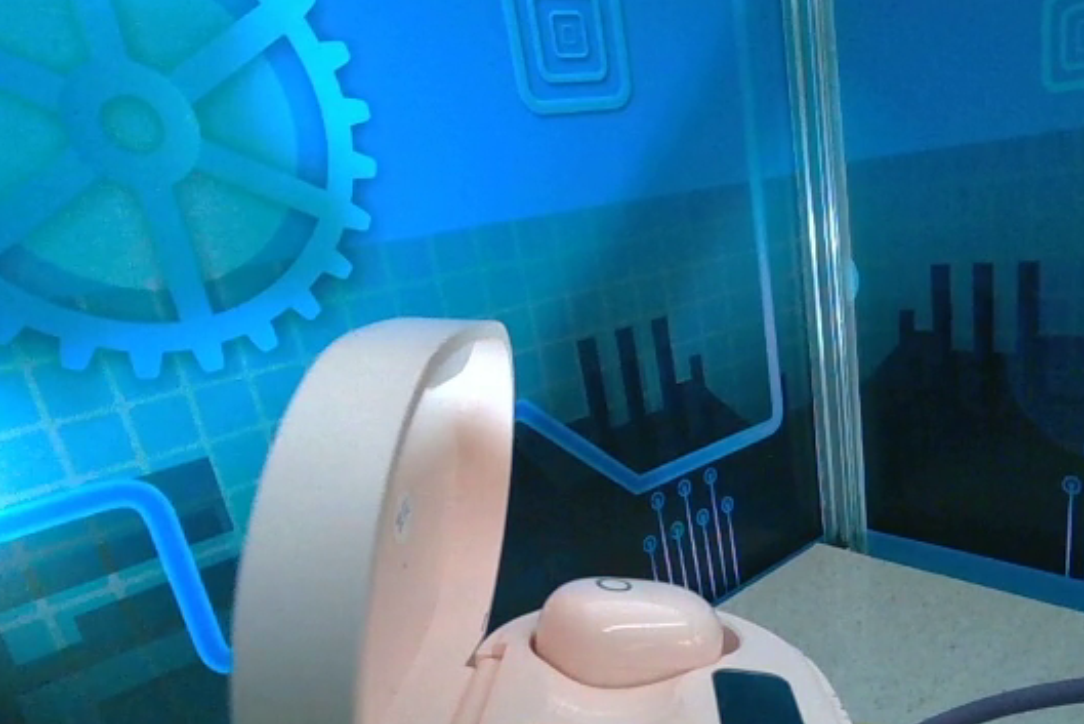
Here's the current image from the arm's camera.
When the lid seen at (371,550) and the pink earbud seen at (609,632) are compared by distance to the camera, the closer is the lid.
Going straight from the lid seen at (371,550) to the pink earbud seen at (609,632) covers 4.0cm.
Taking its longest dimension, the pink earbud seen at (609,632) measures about 2.0cm.
